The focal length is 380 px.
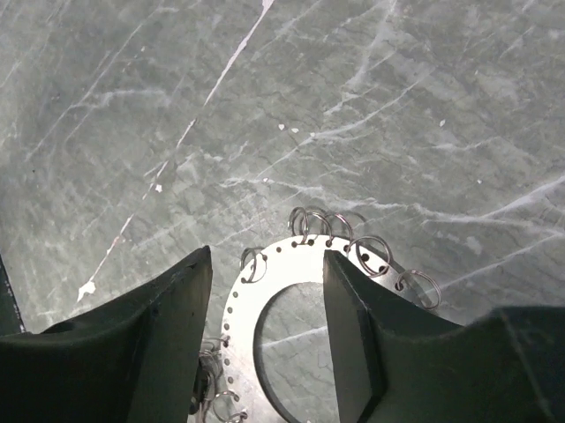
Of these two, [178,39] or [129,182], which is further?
[129,182]

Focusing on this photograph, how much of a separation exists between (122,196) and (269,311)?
17.9 centimetres

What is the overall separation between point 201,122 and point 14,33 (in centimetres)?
38.6

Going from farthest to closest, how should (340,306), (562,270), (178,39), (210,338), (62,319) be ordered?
(62,319), (178,39), (210,338), (562,270), (340,306)

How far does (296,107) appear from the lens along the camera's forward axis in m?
0.24

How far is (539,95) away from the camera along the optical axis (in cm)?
17.0

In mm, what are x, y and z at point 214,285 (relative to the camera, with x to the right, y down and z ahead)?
(-48, 52, 268)

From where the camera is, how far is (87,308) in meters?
0.35

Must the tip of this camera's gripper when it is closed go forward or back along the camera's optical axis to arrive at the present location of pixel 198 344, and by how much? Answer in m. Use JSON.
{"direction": "back", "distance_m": 0.025}

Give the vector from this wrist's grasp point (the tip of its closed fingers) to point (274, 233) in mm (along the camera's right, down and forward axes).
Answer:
(1, -4, 94)

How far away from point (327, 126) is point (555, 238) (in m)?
0.13

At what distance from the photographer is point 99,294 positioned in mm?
343

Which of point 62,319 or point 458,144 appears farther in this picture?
point 62,319

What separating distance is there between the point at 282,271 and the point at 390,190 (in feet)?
0.27

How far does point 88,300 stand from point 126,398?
0.33 meters

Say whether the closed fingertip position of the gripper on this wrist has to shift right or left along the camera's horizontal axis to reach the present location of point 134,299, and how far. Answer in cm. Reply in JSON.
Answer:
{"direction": "left", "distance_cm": 3.0}

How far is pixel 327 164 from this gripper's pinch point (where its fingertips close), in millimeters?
95

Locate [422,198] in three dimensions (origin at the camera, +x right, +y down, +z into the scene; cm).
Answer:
(7.1, -0.6, 19.5)

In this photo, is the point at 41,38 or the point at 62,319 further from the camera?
the point at 41,38

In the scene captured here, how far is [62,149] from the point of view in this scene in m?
0.40

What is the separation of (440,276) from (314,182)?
3.43 inches

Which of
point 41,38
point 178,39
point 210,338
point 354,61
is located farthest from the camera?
point 41,38

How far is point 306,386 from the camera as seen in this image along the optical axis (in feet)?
0.73

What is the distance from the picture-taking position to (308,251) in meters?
0.23

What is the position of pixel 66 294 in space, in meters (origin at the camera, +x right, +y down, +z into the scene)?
(-0.213, 0.082, 0.375)

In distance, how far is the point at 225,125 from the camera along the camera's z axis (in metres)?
0.27

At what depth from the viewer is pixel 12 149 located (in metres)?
0.47
